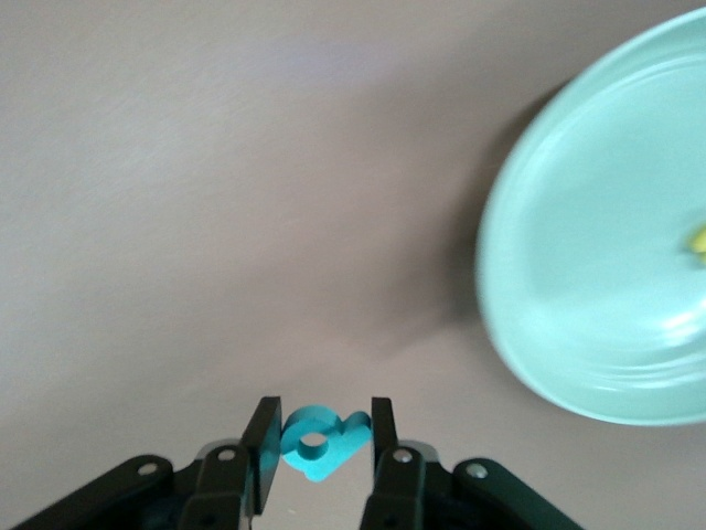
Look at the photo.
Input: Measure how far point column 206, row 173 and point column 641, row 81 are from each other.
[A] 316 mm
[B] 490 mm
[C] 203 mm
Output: C
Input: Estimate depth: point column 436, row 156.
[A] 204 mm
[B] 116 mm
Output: A
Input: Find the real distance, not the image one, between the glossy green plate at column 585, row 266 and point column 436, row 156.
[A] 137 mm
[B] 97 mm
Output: B
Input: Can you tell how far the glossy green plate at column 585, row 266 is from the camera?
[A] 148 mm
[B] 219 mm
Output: B
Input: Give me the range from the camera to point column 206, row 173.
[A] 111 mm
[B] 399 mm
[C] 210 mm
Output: C
